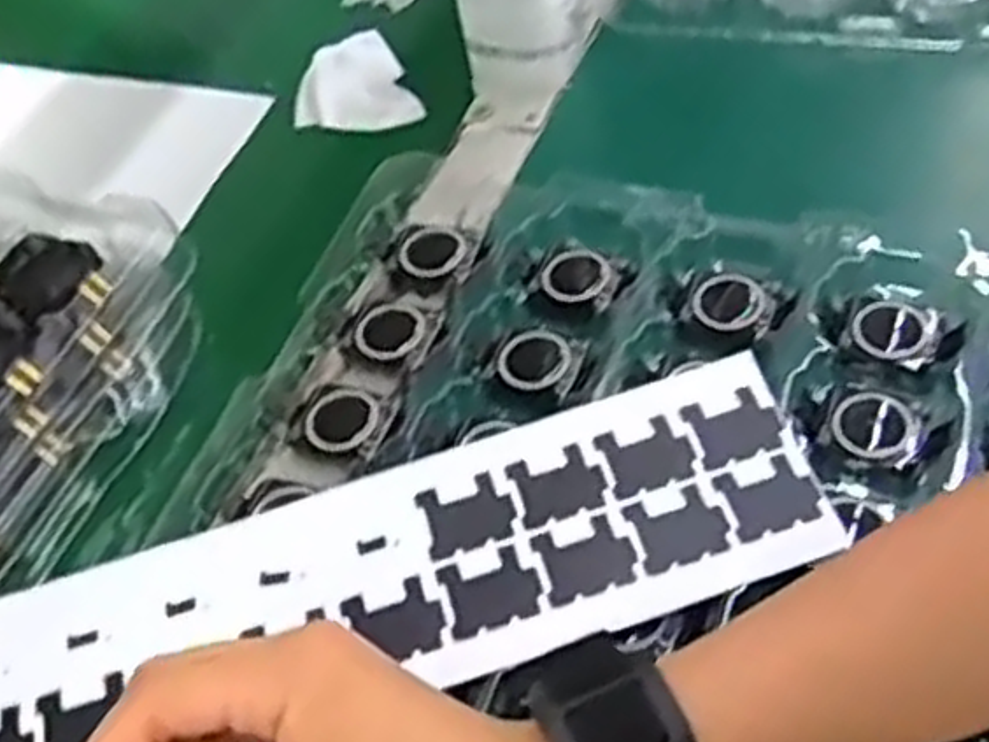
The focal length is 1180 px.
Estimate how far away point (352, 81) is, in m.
0.609
